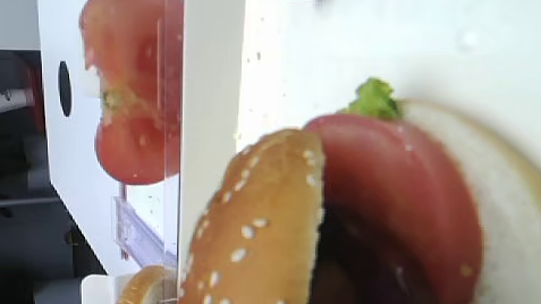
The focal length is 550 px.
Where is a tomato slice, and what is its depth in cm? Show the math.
Location: (388, 172)
Edge pixels: (327, 116), (479, 269)
Apparent size = √((479 - 327)² + (269 - 116)²) = 216 px
True size ≈ 5.2 cm
Depth = focal length · true size / apparent size = 550 · 5.2 / 216 = 13.2 cm
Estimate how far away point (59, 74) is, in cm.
61.9
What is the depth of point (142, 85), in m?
0.259
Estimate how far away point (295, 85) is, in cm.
20.4
